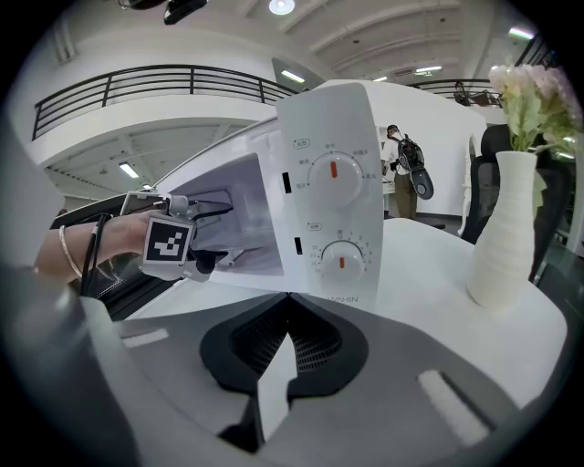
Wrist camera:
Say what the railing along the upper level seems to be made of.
Dark painted metal

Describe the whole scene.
A white microwave with two dials stands open on a white table, and a hand holding a device with a black-and-white square marker reaches toward its inside. A white vase of pale flowers is on the right, and a person with a black bag stands in the background. The room is large and white, with an upper level edged by a dark railing.

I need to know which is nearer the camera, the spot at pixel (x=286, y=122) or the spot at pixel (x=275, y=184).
the spot at pixel (x=286, y=122)

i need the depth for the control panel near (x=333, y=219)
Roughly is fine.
About 12 cm from the camera.

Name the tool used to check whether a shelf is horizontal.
A spirit level

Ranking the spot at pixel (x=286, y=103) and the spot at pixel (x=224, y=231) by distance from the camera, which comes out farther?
The farther one is the spot at pixel (x=224, y=231).

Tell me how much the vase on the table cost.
The photo can't show what the vase cost.

